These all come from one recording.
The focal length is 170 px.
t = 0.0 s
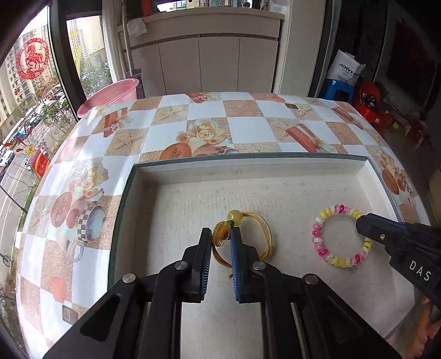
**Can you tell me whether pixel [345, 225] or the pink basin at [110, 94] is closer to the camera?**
Pixel [345, 225].

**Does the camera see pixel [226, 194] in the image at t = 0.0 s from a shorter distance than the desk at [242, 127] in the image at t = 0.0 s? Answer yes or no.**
Yes.

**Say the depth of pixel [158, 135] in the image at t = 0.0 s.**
23.2 centimeters.

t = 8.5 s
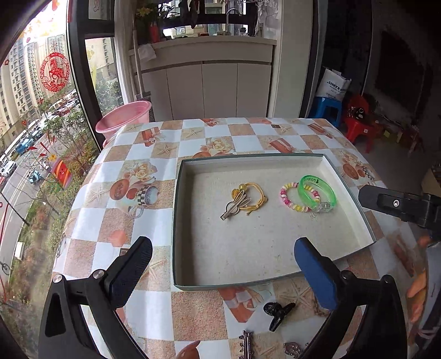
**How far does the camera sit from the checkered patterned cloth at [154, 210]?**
26.2 centimeters.

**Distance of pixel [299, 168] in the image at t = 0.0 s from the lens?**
17.5 centimeters.

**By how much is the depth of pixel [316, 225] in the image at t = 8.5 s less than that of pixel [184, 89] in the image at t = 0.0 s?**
94.3 centimeters.

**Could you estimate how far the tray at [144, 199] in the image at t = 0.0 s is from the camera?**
16.0 centimeters.

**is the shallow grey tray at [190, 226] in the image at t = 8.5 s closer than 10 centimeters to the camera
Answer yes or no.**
No.

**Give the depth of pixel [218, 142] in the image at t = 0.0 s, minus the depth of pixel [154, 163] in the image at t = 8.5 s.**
-11.7 centimeters.

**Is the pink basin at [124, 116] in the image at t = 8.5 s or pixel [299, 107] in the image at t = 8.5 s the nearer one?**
The pink basin at [124, 116] in the image at t = 8.5 s.

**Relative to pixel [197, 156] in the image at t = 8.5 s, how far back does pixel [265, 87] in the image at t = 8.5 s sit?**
91.1 centimeters.

